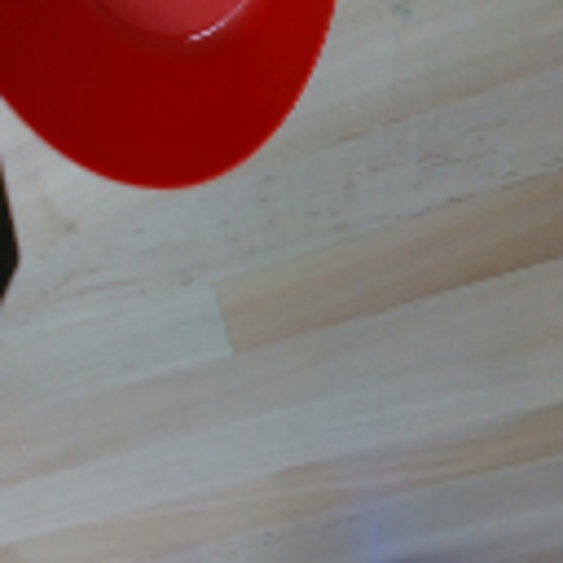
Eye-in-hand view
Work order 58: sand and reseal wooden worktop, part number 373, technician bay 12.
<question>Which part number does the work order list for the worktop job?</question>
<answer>Part number 373</answer>
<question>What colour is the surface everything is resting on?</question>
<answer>It is a pale, greyish beige with some tan wood strips.</answer>
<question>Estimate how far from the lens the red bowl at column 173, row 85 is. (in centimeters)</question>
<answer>19.2 cm</answer>
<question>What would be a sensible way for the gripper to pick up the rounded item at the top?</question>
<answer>Pinch it gently by the rim.</answer>
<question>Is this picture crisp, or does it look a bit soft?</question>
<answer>It looks soft and low in resolution, with blurry detail.</answer>
